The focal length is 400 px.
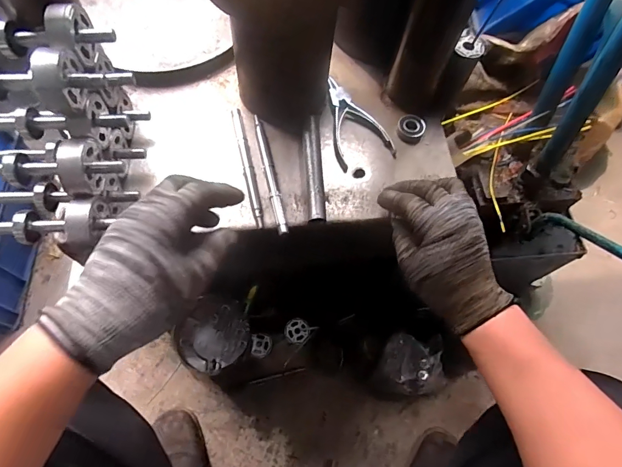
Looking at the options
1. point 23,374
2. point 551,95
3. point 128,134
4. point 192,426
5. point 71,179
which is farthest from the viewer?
point 192,426

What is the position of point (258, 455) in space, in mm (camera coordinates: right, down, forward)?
(-96, 407, 741)

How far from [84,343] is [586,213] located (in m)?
1.11

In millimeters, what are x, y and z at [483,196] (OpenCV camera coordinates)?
(251, -54, 591)

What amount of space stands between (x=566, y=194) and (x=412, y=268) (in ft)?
1.20

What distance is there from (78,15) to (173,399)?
659mm

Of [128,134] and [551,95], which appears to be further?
[551,95]

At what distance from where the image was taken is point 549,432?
310mm

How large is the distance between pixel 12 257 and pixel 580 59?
968mm

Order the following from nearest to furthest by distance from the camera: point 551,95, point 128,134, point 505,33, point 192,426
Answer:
1. point 128,134
2. point 551,95
3. point 505,33
4. point 192,426

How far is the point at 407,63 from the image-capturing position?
48.5 centimetres

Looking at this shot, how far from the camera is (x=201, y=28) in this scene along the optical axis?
1.747 feet

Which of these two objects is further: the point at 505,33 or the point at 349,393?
the point at 349,393

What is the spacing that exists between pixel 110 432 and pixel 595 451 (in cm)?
41.8

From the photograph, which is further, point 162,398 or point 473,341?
point 162,398

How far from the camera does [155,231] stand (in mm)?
276

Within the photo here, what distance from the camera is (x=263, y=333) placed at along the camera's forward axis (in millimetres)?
822

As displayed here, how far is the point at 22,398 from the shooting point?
244 millimetres

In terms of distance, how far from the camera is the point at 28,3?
35.5 cm

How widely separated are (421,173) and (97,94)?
0.36 metres

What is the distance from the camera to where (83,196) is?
36.6 cm

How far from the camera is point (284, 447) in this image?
750 mm

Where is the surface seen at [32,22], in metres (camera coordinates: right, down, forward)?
(-0.257, -0.194, 0.371)
